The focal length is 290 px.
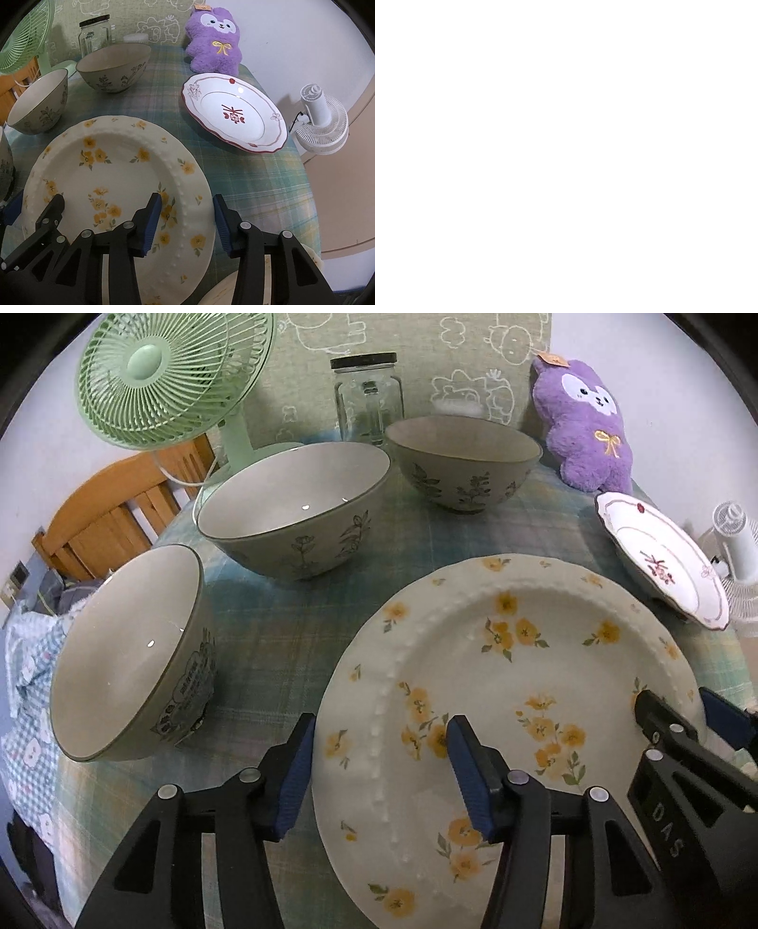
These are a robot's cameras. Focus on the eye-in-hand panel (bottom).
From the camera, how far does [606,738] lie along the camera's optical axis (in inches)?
4.38

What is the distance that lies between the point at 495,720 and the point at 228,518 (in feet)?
0.656

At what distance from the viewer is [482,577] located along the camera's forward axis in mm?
140

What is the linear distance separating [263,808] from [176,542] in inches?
12.79

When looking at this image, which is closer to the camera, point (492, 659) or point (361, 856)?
point (361, 856)

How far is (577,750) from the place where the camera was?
0.113 m

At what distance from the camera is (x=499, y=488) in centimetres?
17.2

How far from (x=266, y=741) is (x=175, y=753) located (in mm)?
68

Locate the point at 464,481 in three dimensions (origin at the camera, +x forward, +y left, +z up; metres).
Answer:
(0.169, -0.055, 0.108)

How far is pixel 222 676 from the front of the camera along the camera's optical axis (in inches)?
6.35

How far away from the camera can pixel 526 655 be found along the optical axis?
0.457ft

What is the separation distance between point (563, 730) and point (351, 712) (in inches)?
4.08

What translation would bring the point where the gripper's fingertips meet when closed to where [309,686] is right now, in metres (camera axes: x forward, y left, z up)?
(0.023, 0.039, 0.011)

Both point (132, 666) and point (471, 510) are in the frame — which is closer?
point (132, 666)

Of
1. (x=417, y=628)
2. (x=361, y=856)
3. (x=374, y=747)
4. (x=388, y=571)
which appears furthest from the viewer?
(x=388, y=571)

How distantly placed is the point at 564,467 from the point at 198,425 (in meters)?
0.400

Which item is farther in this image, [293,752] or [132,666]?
[132,666]

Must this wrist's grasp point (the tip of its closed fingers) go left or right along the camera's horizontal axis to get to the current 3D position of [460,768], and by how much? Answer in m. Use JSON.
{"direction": "right", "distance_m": 0.028}

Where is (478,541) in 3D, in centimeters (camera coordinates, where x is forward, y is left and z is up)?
(20.5, -7.4, 7.9)

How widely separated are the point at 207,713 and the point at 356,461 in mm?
191

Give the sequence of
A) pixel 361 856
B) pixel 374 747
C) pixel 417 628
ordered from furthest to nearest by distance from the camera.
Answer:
1. pixel 417 628
2. pixel 374 747
3. pixel 361 856

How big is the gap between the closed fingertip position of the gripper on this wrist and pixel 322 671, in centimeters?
4.7

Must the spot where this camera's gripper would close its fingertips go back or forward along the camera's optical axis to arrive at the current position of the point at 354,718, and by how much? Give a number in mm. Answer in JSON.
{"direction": "back", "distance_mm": 22}

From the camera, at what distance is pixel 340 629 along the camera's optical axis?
6.76 inches

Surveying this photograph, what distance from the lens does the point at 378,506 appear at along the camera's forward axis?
0.155 m

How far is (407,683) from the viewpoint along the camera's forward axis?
122 millimetres

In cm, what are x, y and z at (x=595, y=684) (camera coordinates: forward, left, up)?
(12.5, -11.5, -2.2)
